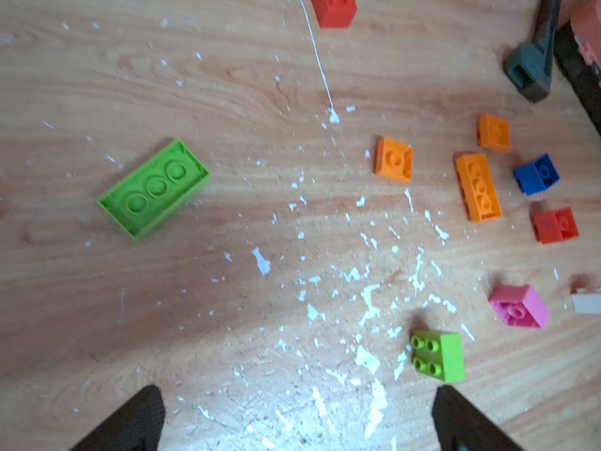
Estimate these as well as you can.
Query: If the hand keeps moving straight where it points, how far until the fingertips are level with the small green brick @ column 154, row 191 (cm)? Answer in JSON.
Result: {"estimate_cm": 11.8}
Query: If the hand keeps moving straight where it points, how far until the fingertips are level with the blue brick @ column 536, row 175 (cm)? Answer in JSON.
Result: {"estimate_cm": 23.5}
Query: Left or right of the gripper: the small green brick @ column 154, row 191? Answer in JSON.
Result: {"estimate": "left"}
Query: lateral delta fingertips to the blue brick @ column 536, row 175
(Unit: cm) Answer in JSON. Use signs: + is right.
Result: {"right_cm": 25.9}
